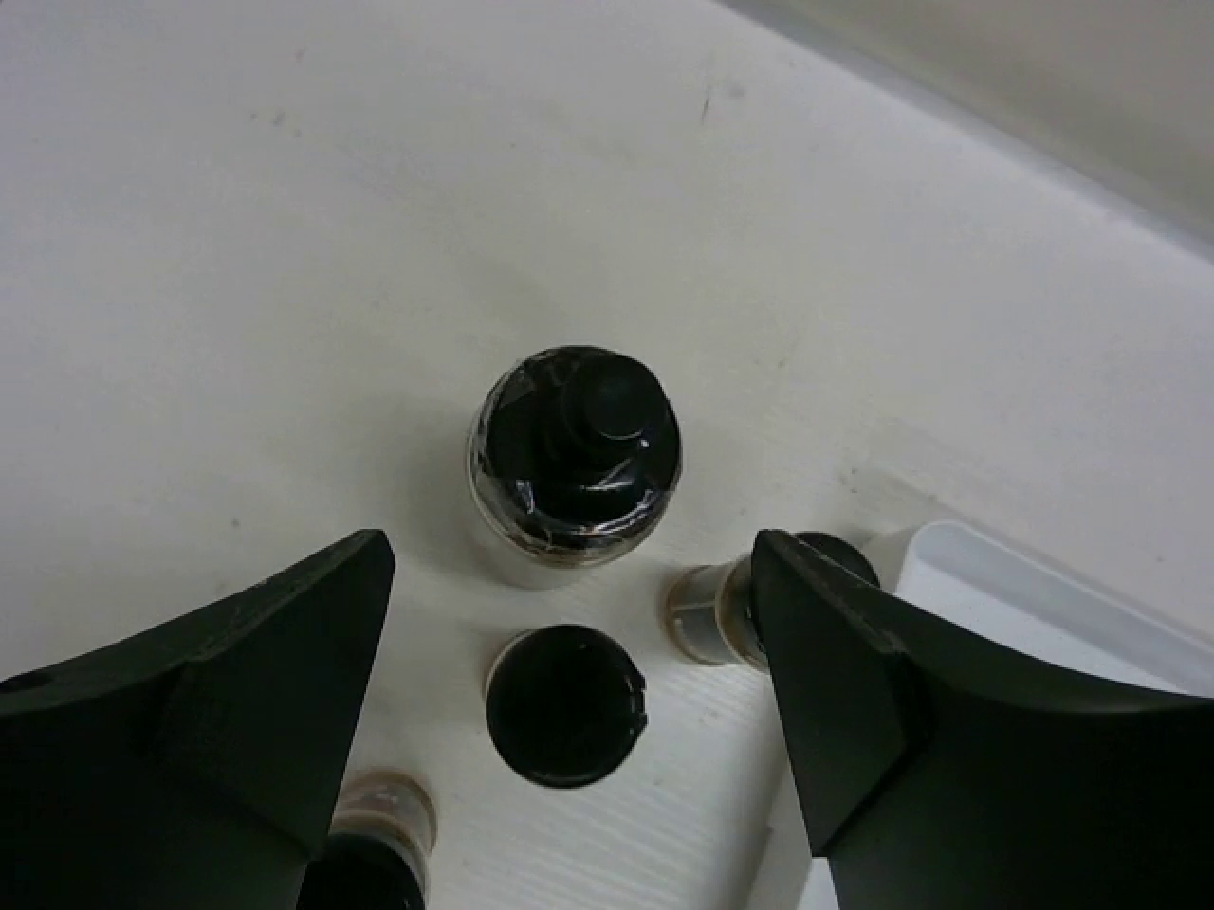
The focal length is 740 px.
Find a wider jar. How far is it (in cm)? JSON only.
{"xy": [577, 448], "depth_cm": 17.8}
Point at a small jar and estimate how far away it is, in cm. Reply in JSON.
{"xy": [566, 706], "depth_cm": 18.6}
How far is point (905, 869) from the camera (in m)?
0.079
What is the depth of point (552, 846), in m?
0.276
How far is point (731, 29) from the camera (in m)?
0.376
